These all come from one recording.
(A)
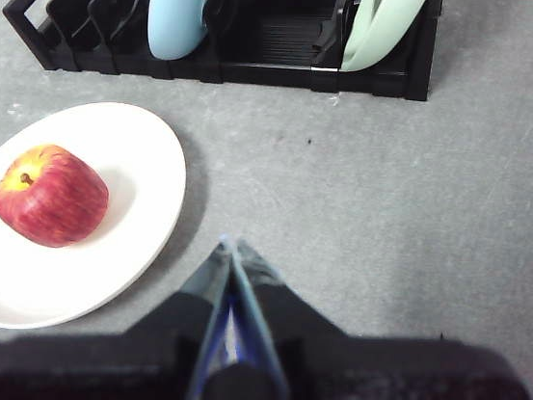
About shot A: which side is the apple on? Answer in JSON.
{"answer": "left"}

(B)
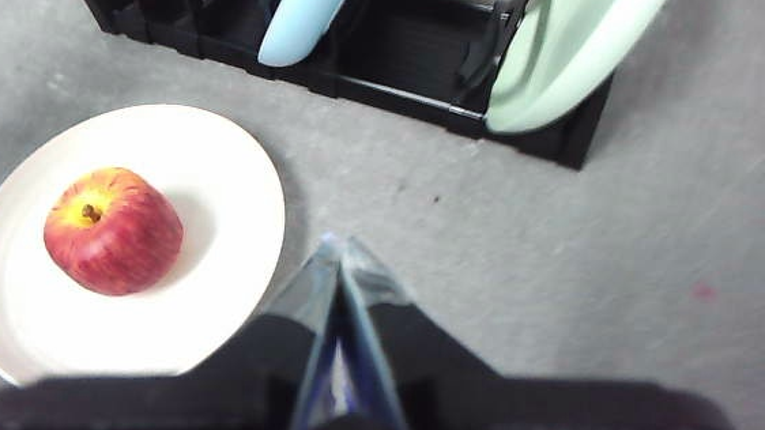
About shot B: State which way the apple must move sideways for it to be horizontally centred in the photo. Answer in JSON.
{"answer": "right"}

